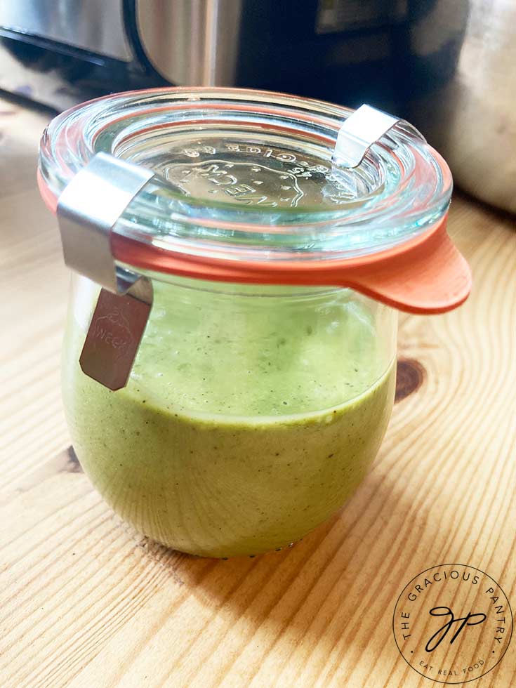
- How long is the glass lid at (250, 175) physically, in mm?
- 77 mm.
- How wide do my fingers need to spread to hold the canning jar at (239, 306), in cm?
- 6.9 cm.
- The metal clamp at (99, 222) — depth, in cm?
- 15.6 cm.
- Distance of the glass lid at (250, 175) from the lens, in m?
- 0.211 m.
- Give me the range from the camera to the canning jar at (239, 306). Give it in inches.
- 7.1 in.
